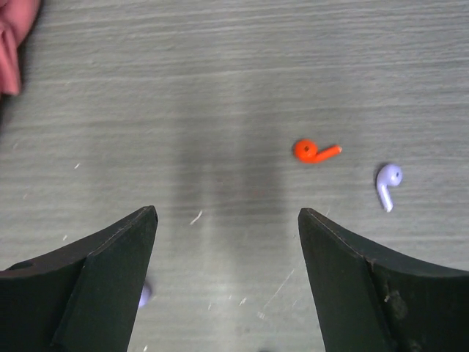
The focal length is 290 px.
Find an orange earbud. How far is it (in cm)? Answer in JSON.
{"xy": [306, 152], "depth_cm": 20.4}
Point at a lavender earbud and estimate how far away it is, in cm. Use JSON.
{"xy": [390, 175], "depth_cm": 19.9}
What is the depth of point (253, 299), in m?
0.22
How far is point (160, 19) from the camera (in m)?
0.21
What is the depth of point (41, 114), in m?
0.22
